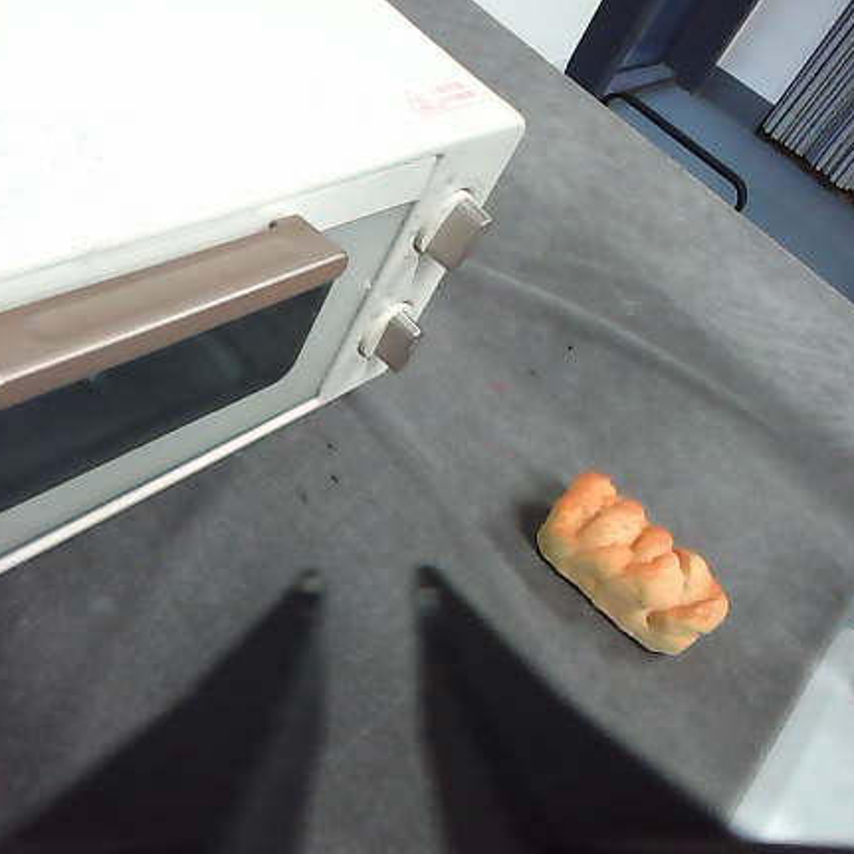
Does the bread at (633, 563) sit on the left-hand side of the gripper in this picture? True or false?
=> False.
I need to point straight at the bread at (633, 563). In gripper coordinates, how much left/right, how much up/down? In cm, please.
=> Right 13.8 cm, down 19.0 cm.
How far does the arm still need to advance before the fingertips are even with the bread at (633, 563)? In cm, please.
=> ~31.2 cm.
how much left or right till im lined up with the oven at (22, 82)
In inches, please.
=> Left 4.5 in.
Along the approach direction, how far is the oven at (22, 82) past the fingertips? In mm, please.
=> ~202 mm.
